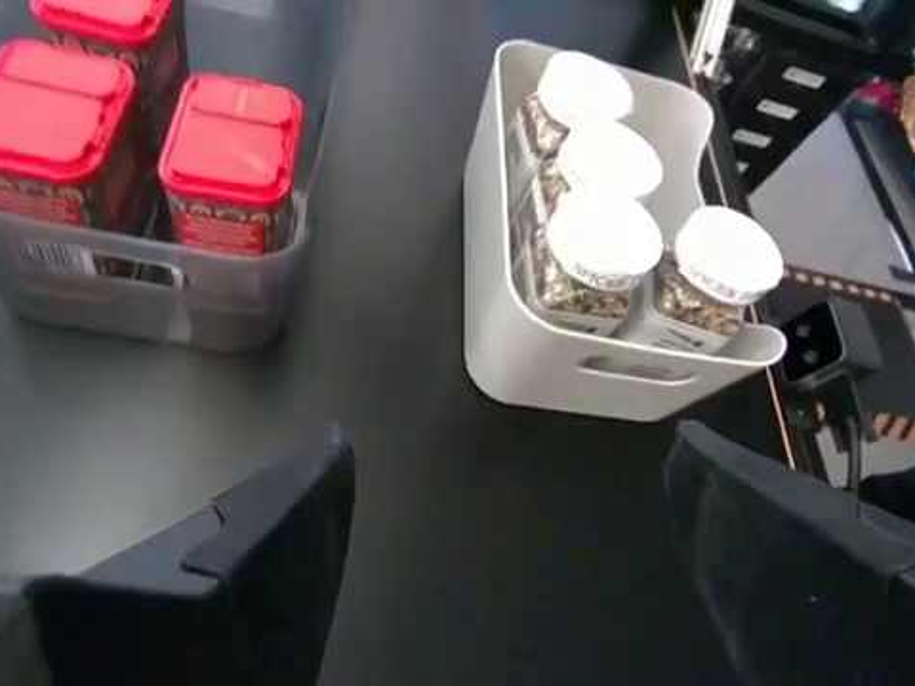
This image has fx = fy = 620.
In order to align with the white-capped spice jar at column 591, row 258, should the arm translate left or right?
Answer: Right
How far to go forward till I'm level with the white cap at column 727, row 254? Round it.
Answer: 0.16 m
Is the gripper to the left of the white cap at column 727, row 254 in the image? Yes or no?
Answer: Yes
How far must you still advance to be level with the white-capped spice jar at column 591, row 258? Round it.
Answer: 0.14 m
